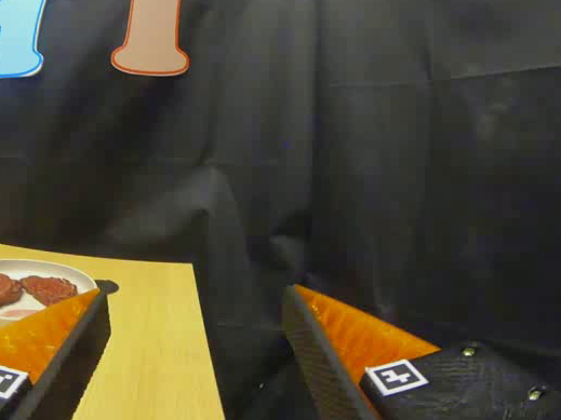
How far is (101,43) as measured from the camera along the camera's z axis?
0.497 metres

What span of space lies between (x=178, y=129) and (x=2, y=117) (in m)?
0.338

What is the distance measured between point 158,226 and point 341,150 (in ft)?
1.181

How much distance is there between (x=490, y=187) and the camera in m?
0.568

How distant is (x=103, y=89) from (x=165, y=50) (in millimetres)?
137

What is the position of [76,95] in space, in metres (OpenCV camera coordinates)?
(-0.349, -0.222, 0.506)

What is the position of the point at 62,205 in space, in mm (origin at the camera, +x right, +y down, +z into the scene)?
(-377, 3, 537)

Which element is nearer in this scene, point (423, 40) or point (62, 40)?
point (62, 40)

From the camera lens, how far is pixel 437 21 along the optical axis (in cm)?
54.9

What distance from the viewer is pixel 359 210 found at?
2.134ft

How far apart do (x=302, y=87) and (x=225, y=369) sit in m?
0.653

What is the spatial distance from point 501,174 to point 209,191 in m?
0.532

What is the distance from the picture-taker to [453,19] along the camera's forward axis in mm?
542

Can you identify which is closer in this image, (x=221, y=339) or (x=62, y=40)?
(x=62, y=40)

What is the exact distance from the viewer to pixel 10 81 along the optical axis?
46.2 cm

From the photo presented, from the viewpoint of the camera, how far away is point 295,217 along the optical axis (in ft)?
2.170

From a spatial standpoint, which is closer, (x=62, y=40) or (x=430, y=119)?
(x=62, y=40)

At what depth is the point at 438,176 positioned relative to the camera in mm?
622

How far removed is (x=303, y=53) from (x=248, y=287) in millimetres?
503

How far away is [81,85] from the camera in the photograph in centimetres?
50.6

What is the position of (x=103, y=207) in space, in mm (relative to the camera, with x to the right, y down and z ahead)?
(-303, 3, 559)
